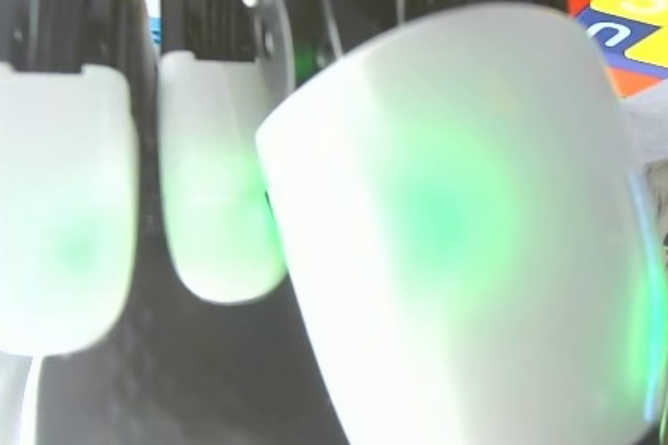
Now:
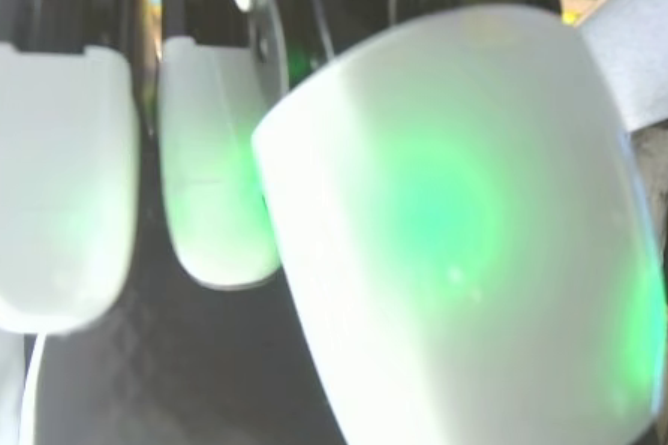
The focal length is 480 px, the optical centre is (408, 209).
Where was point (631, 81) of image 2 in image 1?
out of view
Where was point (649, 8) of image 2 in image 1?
out of view
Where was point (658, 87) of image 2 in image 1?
out of view
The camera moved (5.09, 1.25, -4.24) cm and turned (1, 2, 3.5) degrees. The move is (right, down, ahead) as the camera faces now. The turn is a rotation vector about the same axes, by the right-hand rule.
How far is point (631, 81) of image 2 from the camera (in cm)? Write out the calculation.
Same point in image 1: out of view, so can't triangulate
Estimated depth ≈ 36.3 cm
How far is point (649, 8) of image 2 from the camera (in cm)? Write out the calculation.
Same point in image 1: out of view, so can't triangulate
Estimated depth ≈ 25.0 cm
